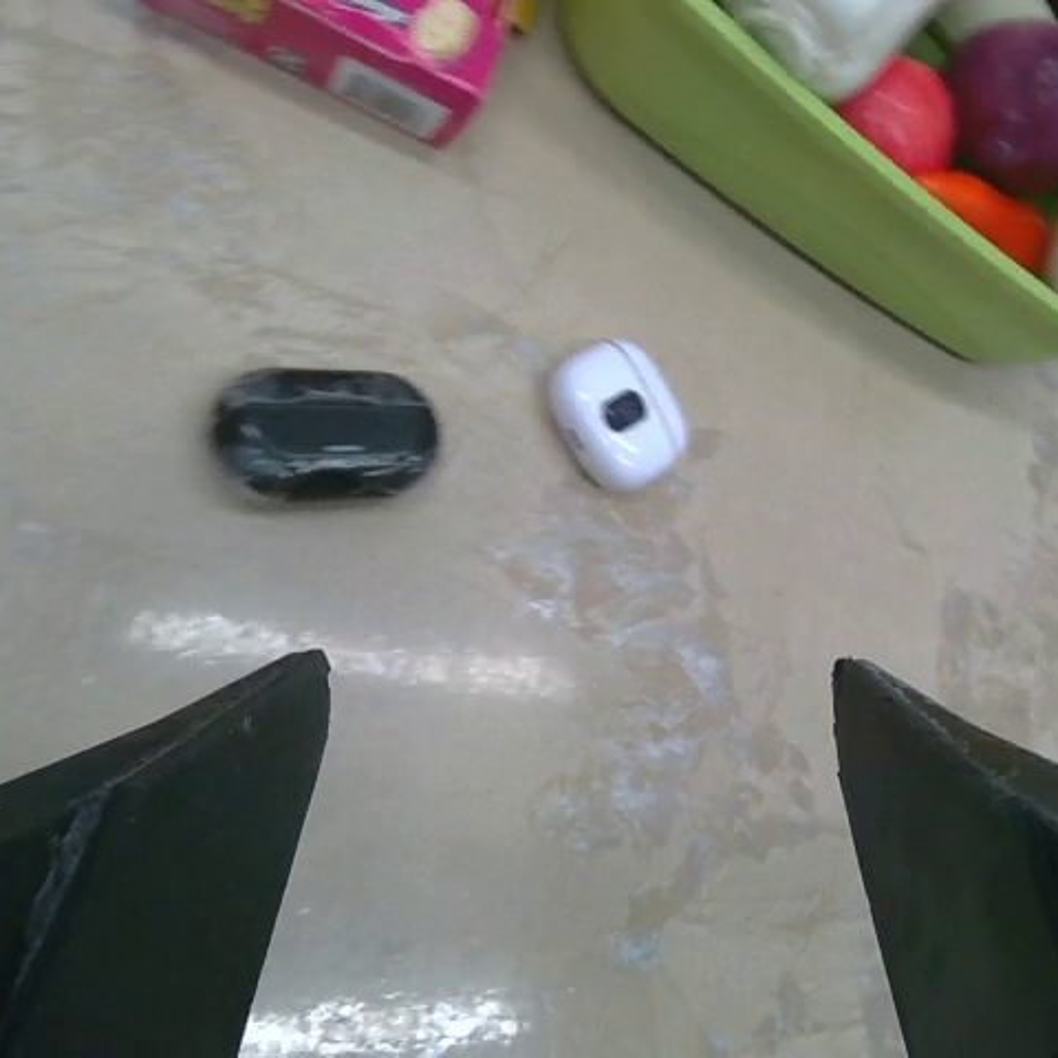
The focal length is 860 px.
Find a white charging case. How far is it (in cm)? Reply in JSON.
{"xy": [618, 413], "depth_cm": 30.3}
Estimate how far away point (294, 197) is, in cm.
27.9
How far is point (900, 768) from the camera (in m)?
0.112
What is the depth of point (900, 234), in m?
0.358
